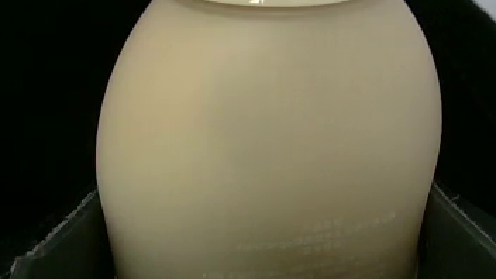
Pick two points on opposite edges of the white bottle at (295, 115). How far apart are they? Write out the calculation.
True size ≈ 6.6 cm
Edges: (102, 115), (440, 115)
Apparent size = 440 - 102 = 338 px
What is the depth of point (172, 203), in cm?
9.6
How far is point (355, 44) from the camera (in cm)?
9.5
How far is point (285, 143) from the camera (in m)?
0.092
